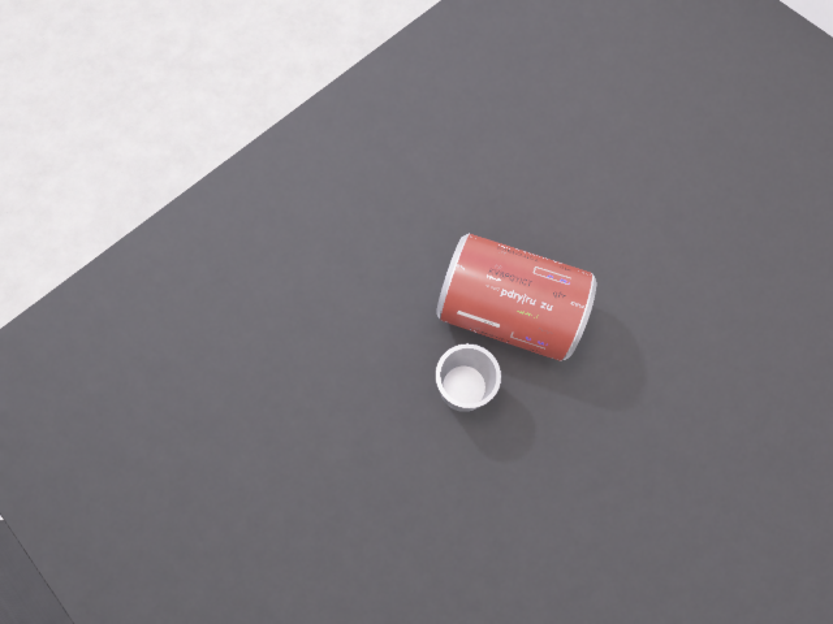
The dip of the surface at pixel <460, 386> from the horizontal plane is 0°.
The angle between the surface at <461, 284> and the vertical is 63°.
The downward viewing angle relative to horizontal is 72°.
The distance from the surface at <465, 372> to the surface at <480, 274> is 9 cm.
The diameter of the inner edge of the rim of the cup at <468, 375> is 4 cm.
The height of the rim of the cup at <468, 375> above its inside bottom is 5 cm.
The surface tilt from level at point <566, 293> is 3°.
